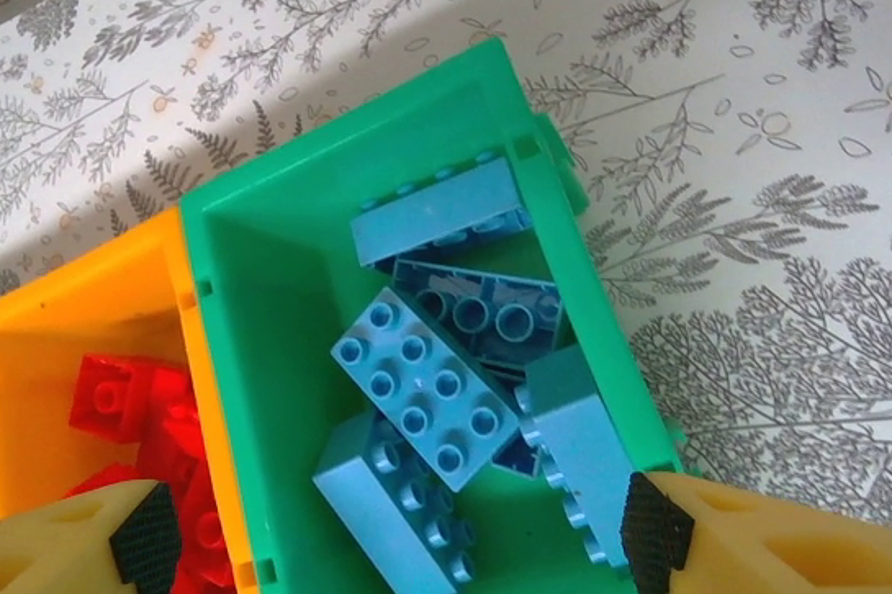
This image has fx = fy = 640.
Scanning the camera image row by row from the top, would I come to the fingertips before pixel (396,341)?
no

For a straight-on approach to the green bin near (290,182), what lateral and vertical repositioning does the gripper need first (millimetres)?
33 left; 7 up

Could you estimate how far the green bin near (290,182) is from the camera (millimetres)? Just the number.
209

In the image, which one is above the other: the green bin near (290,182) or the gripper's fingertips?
the green bin near (290,182)

